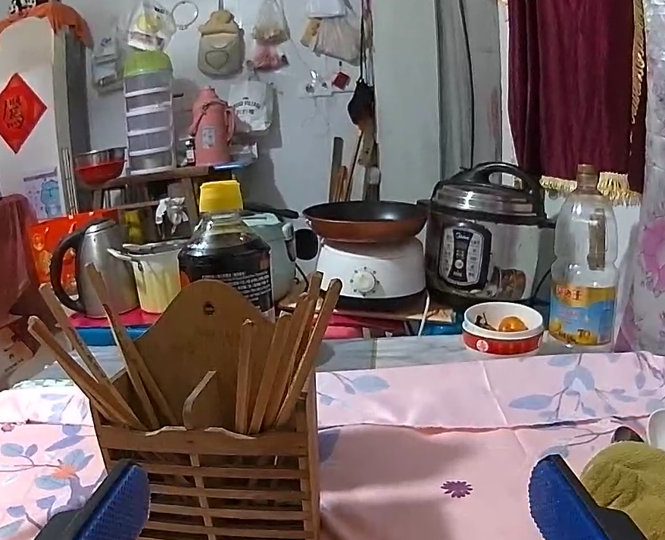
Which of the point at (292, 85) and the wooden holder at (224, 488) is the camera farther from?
The point at (292, 85) is further.
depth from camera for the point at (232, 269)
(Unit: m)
It's 0.34 meters away.
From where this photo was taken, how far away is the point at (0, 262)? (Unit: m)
1.65 meters or so.
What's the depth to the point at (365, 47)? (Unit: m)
Close to 2.20 meters.
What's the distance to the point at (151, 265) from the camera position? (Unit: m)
0.96 meters from the camera.
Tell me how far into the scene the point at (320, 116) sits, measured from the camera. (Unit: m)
Approximately 2.34 meters.
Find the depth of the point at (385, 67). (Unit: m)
Estimated at 2.09 meters.
